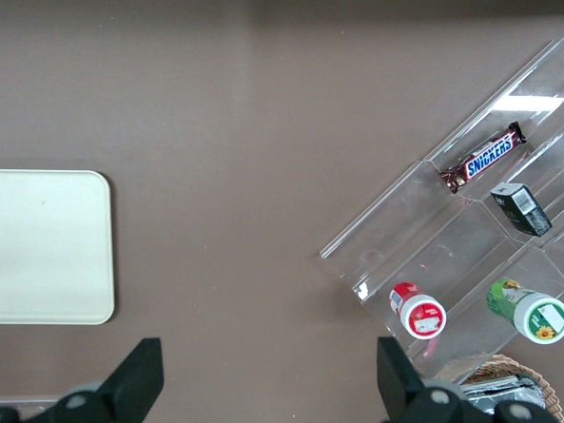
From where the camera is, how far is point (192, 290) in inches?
24.82

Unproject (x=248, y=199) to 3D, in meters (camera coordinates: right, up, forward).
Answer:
(-0.053, 0.020, 0.613)

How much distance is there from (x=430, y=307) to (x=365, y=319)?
0.669ft

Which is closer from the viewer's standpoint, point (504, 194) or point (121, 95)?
point (504, 194)

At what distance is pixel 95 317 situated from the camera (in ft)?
2.095

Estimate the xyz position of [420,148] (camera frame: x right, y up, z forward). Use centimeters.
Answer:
(22.3, 10.1, 59.8)

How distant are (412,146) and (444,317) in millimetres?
279

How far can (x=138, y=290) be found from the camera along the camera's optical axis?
24.95 inches

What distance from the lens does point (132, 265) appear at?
63.0 centimetres

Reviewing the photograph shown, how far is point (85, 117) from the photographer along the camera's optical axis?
0.612 m

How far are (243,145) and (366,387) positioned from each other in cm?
45.5

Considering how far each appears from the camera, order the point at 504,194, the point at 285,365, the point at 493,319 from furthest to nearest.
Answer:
the point at 285,365, the point at 493,319, the point at 504,194

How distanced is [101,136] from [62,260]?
0.697 feet

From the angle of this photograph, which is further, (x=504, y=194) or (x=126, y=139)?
(x=126, y=139)

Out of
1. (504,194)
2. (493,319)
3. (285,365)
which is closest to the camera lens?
(504,194)

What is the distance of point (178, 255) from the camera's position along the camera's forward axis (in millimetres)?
626

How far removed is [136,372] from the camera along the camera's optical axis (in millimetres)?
120

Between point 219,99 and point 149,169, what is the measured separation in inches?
6.23

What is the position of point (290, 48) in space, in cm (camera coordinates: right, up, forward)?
(1.3, 25.4, 58.7)

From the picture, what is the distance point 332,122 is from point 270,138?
10.2cm

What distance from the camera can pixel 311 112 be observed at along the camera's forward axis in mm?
597

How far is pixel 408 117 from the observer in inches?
23.39
